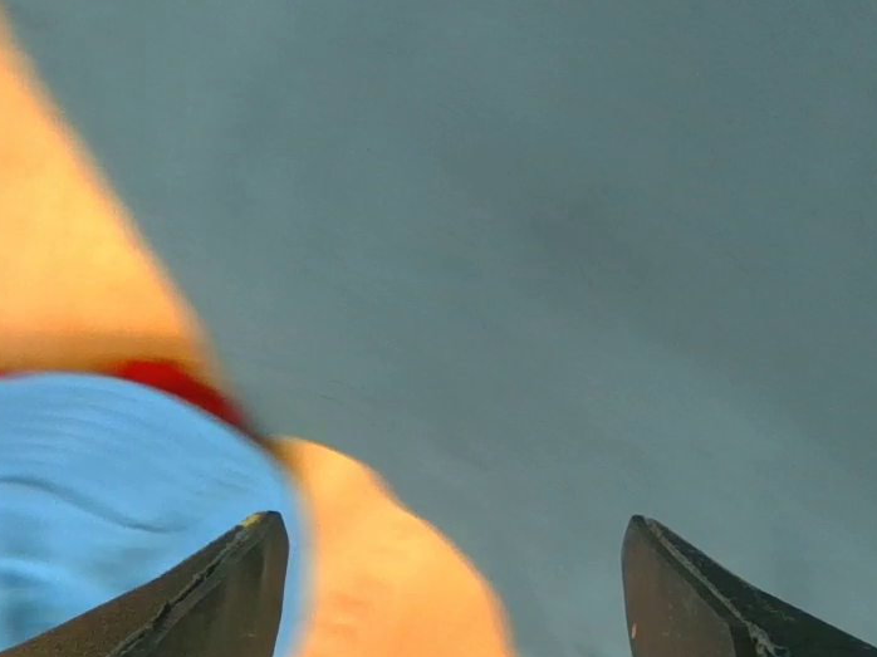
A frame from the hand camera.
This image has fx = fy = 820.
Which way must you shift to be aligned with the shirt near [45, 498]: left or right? Hmm, left.
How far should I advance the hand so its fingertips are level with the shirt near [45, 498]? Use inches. The shirt near [45, 498] is 4.0 inches ahead.
